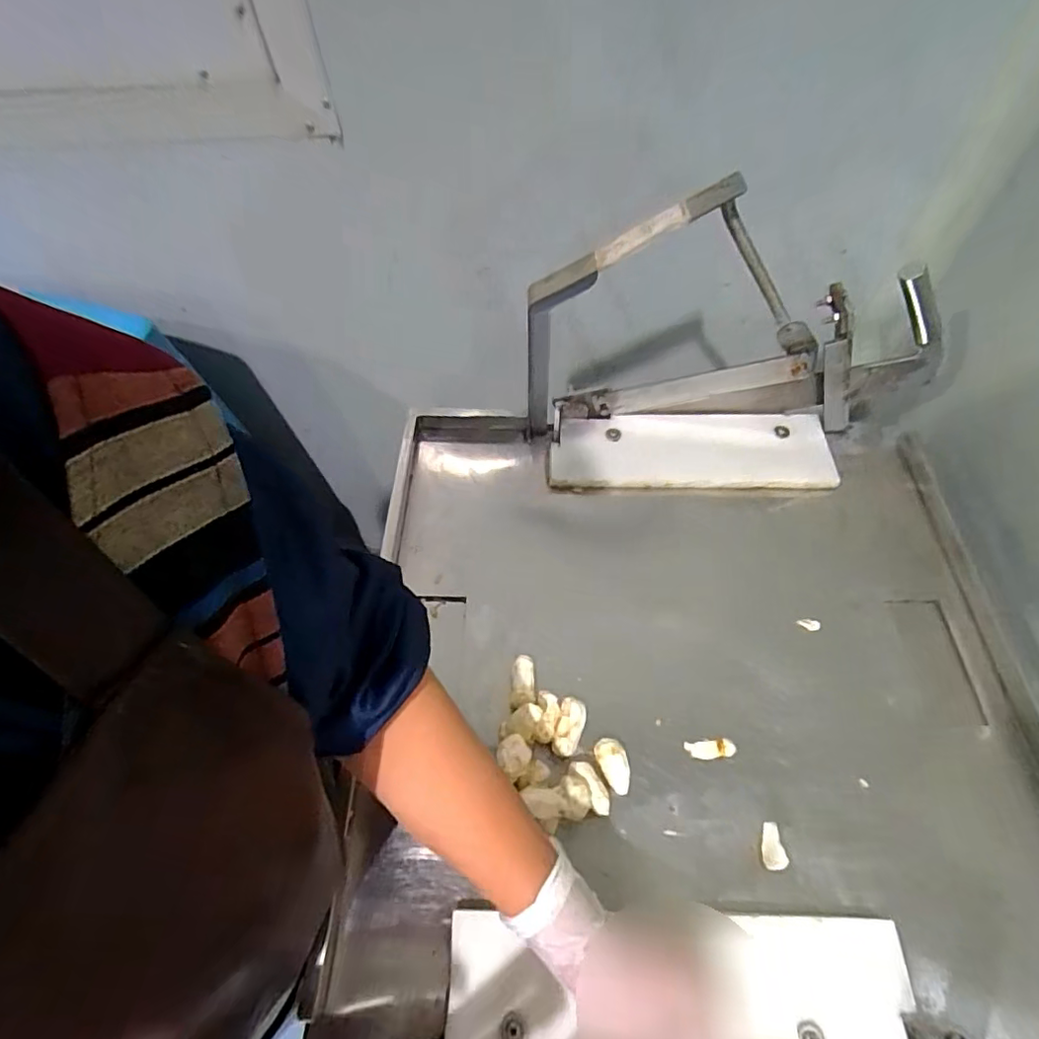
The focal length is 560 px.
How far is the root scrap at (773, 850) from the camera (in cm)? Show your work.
Edges: (764, 822), (781, 872)
Real size ~ 4.1 cm
Apparent size = sqrt((781 - 764)**2 + (872 - 822)**2) = 53 px
Depth = focal length * real size / apparent size = 560 * 4.1 / 53 = 43.3 cm
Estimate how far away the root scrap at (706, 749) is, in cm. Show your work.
Edges: (686, 751), (736, 747)
Real size ~ 4.4 cm
Apparent size = sqrt((736 - 686)**2 + (751 - 747)**2) = 50 px
Depth = focal length * real size / apparent size = 560 * 4.4 / 50 = 49.3 cm
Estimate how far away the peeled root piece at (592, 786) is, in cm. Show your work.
Edges: (575, 760), (607, 816)
Real size ~ 5.2 cm
Apparent size = sqrt((607 - 575)**2 + (816 - 760)**2) = 64 px
Depth = focal length * real size / apparent size = 560 * 5.2 / 64 = 45.5 cm
